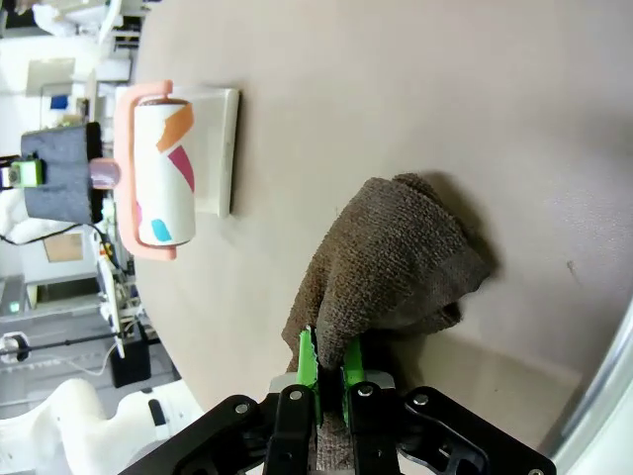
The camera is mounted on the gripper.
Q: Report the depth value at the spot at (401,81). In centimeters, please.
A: Approx. 15.3 cm
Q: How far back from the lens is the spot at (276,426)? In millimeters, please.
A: Approx. 85 mm
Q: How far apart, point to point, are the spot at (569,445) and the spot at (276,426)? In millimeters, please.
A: Approx. 106 mm
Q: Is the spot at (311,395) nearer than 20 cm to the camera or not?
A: Yes
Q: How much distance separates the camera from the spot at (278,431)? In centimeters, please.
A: Approx. 8.3 cm
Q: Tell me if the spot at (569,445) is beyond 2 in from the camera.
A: Yes
